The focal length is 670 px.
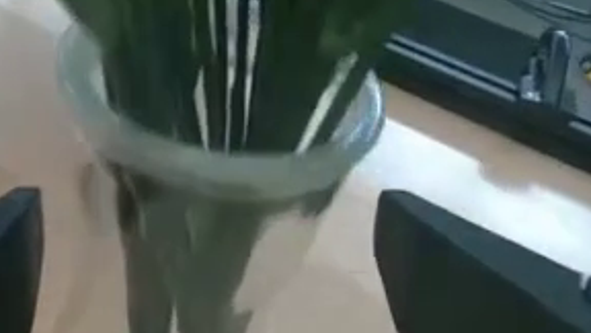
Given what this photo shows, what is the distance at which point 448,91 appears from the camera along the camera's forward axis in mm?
384

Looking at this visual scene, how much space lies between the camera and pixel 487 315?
85mm

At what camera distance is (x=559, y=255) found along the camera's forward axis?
31.3 centimetres

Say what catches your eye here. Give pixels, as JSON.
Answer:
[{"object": "clear glass vase", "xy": [218, 169]}]

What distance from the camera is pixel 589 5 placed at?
2.98 meters

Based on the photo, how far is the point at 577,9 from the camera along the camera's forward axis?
2.94m

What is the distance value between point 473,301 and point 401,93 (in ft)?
1.02

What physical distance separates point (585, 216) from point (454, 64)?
10.4 cm

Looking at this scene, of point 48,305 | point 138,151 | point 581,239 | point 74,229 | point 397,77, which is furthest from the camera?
point 397,77

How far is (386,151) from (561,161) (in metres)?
0.09

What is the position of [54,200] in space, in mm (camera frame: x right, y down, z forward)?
(-99, 14, 261)

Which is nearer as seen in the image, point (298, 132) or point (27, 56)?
point (298, 132)

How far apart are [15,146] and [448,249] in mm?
236

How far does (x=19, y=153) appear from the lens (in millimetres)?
275

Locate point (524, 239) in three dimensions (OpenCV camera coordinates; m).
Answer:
(0.096, 0.031, 0.317)

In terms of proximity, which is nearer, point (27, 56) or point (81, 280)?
point (81, 280)

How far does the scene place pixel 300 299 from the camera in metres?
0.26

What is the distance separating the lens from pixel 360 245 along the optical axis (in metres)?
0.29
